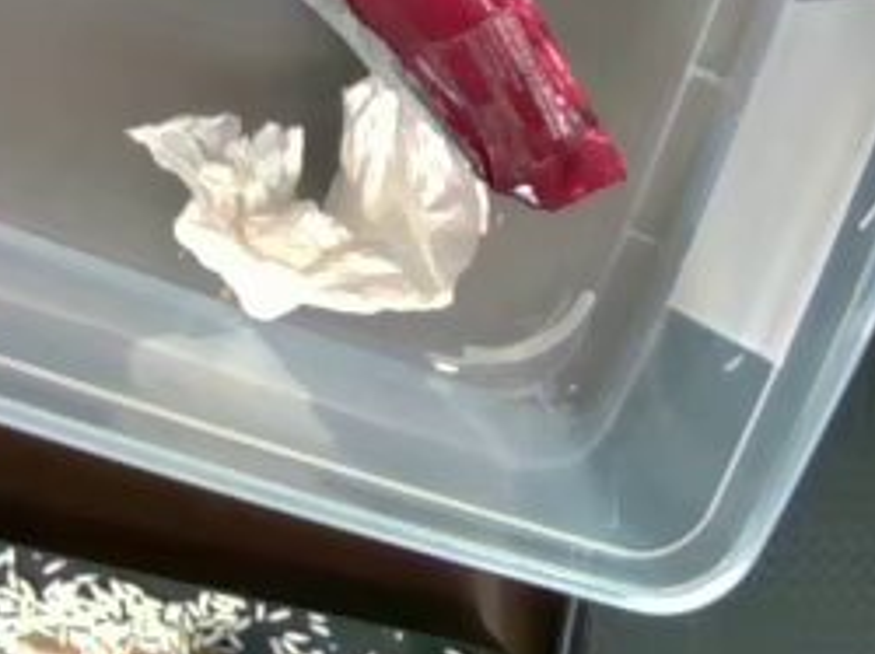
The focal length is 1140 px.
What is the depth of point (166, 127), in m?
0.266
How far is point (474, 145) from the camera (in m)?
0.260
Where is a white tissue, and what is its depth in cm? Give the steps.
Location: (362, 257)
Endpoints: (181, 238), (476, 178)
Size in the image = sqrt((476 - 181)**2 + (238 - 178)**2) = 301 px
True size ~ 7.4 cm
Distance from the camera = focal length * true size / size in the image = 1140 * 7.4 / 301 = 28.0 cm
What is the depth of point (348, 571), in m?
0.321
